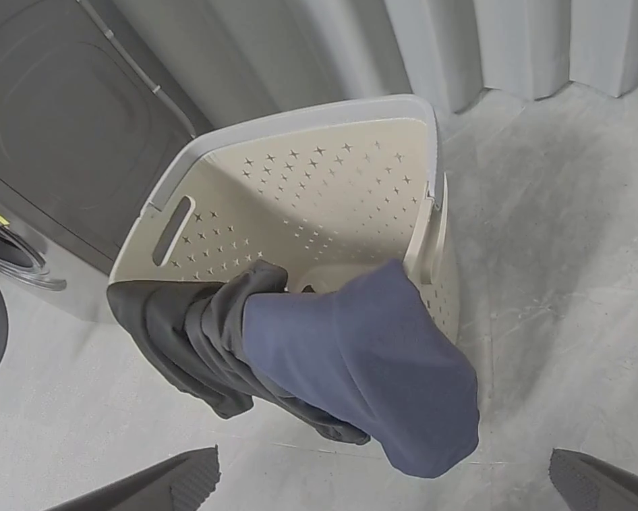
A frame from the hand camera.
Input: depth of the spot at (x=110, y=50)
Report lengths in centimetres. Digits only.
Output: 61.8
Input: depth of the spot at (x=606, y=207)
Report lengths in centimetres. Digits only.
Output: 51.8
Input: depth of the spot at (x=55, y=201)
Report lengths in centimetres. Digits only.
Output: 52.7
Input: depth of the spot at (x=628, y=108)
Report lengths in centimetres. Digits only.
Output: 59.3
